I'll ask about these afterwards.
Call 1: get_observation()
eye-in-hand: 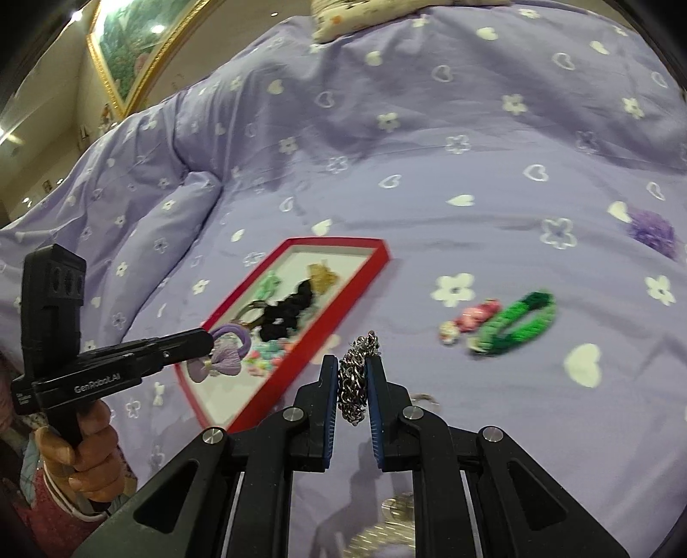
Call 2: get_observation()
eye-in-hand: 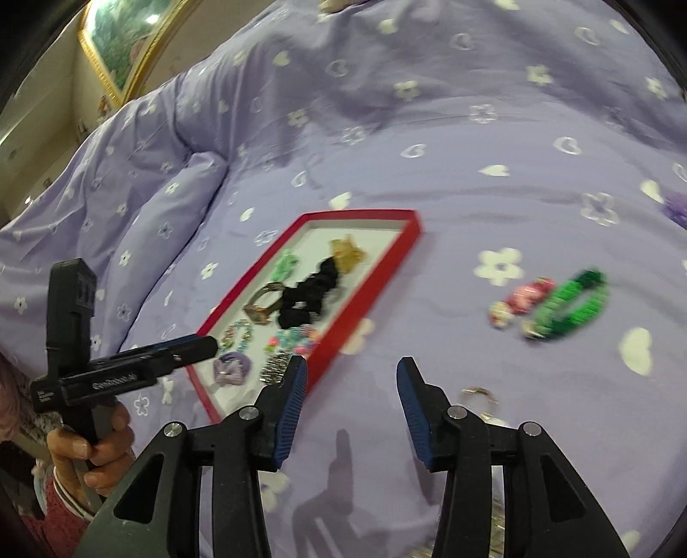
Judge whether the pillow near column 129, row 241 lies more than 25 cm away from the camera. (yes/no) yes
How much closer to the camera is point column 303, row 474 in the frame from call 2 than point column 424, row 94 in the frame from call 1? 22.2 cm
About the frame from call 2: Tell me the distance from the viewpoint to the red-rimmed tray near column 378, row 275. 24.0 cm
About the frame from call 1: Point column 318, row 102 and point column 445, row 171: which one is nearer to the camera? point column 445, row 171
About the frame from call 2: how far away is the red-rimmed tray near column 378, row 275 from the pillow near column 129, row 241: 71.9 cm
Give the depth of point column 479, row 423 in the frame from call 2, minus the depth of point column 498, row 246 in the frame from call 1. -18.4 cm
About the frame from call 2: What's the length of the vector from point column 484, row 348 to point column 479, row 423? 11.7 cm
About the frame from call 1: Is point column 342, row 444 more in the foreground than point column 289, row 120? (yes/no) yes
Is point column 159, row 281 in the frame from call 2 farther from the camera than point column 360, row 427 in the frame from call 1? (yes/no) yes
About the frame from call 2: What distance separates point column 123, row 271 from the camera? 50.5 cm
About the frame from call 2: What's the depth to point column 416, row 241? 27.2 cm
